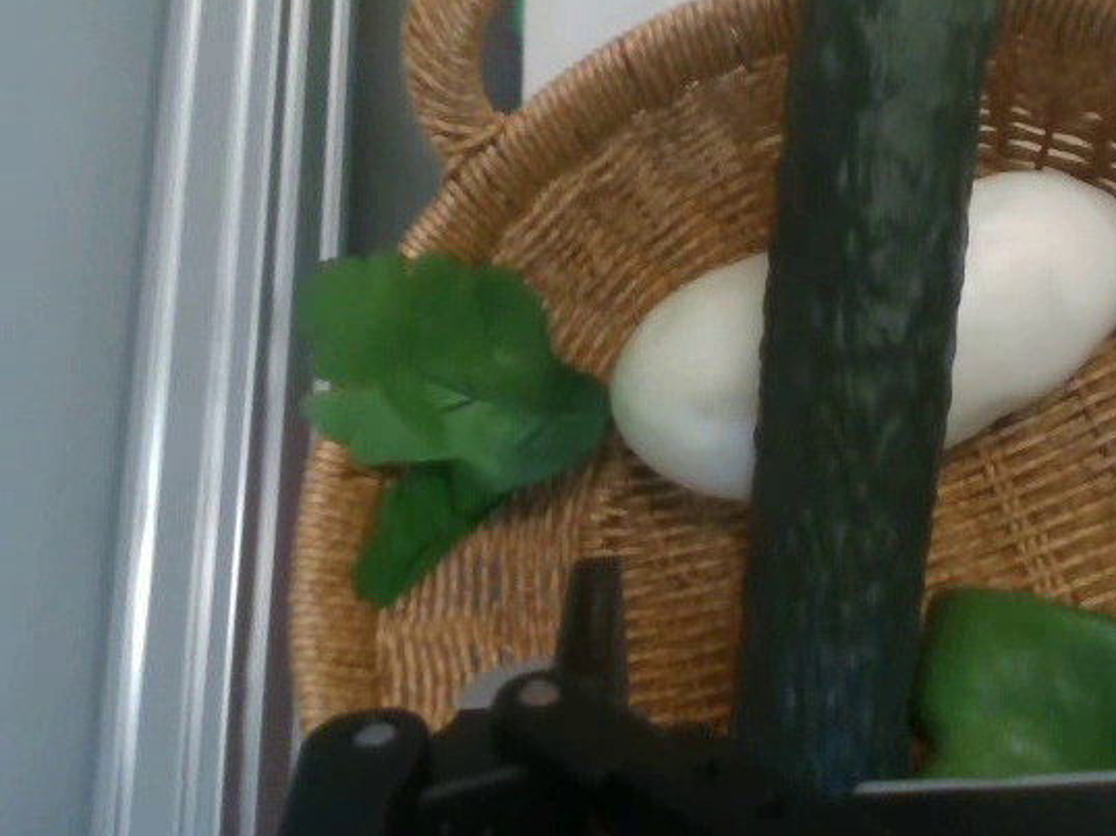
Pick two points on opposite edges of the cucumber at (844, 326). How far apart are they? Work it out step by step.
Actual span ≈ 3.7 cm
Endpoints: (766, 317), (953, 339)
Span in the image = √((953 − 766)² + (339 − 317)²) = 188 px
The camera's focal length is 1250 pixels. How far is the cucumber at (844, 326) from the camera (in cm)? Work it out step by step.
Distance from the camera = focal length × actual span ÷ span in the image = 1250 × 3.7 ÷ 188 = 24.6 cm
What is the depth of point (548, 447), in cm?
32.5
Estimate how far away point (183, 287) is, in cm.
53.3
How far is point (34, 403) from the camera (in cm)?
49.2
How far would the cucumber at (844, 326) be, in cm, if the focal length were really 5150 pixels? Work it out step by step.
Distance from the camera = focal length × actual span ÷ span in the image = 5150 × 3.7 ÷ 188 = 101.4 cm
